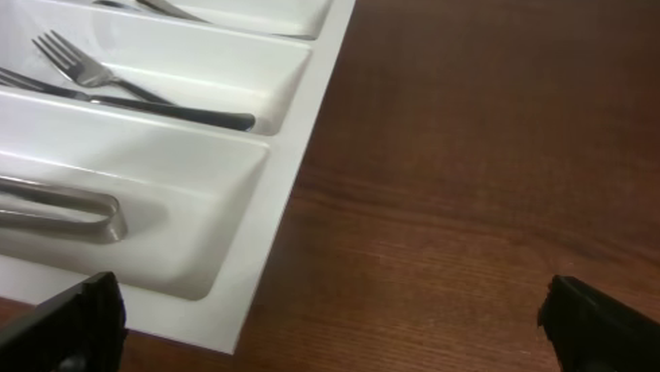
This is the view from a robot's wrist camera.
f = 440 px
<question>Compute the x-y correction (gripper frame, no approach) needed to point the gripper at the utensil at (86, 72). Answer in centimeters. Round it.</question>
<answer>left: 20, down: 3</answer>
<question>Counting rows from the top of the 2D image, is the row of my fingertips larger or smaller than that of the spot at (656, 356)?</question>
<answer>smaller</answer>
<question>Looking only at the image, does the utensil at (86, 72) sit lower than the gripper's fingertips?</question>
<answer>no</answer>
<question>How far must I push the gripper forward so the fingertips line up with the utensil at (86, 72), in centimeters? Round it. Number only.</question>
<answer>27</answer>
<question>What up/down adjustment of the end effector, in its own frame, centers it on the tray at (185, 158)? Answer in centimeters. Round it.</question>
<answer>down: 5</answer>
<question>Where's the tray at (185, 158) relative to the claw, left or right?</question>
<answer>left</answer>
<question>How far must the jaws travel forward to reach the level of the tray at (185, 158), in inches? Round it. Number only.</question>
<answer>6</answer>
